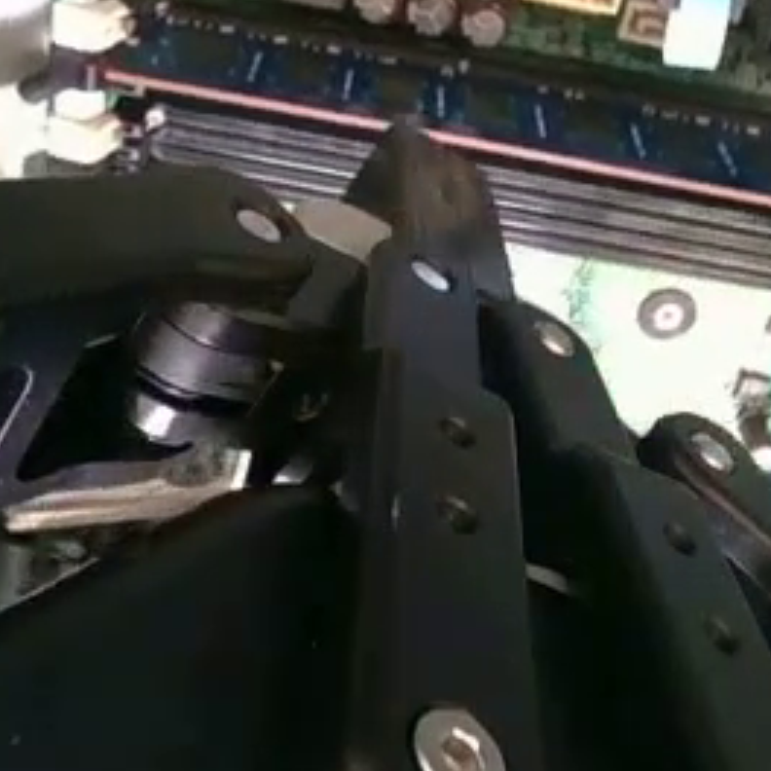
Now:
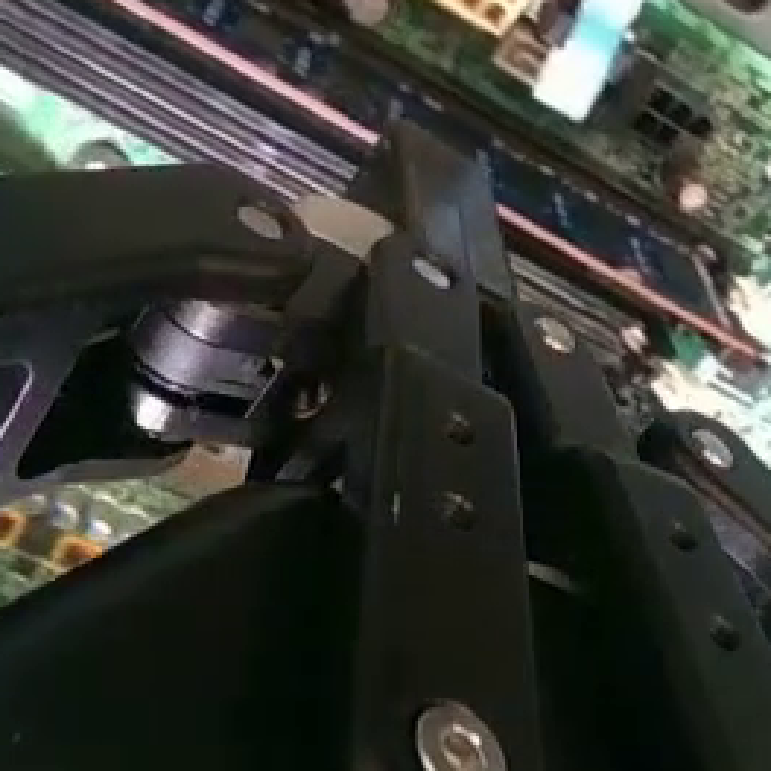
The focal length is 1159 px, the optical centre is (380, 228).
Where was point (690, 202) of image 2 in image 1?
out of view
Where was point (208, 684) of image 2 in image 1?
on the gripper
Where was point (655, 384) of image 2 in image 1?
out of view
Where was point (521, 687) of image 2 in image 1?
on the gripper
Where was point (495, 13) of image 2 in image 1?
out of view
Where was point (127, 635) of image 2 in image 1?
on the gripper
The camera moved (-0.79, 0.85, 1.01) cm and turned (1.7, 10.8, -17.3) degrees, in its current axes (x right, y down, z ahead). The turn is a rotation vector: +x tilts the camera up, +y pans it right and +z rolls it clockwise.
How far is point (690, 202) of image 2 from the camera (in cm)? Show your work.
Same point in image 1: out of view, so can't triangulate
Estimated depth ≈ 19.4 cm
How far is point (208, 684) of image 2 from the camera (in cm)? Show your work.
Same point in image 1: it moves with the camera, so can't triangulate
Estimated depth ≈ 6.8 cm
